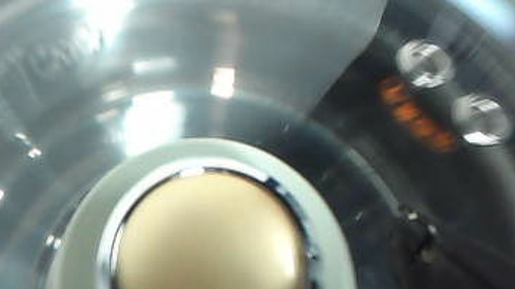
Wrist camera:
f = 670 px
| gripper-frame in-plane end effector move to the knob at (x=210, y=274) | Right by 0.5 cm, down by 0.8 cm. |
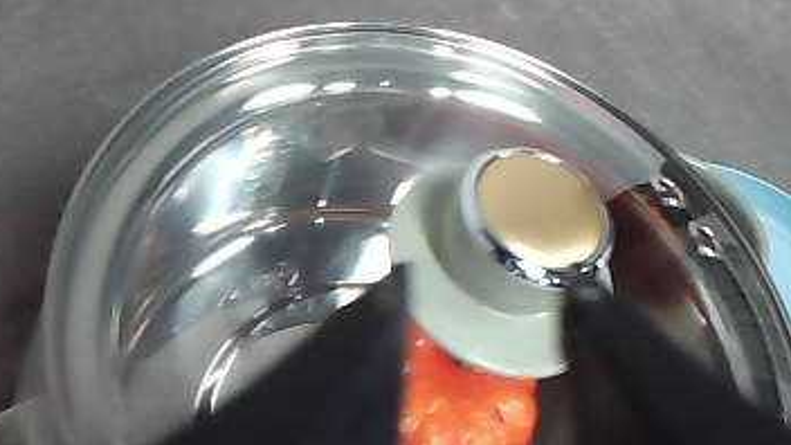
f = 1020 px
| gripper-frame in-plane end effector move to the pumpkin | Left by 0.7 cm, down by 12.7 cm. |
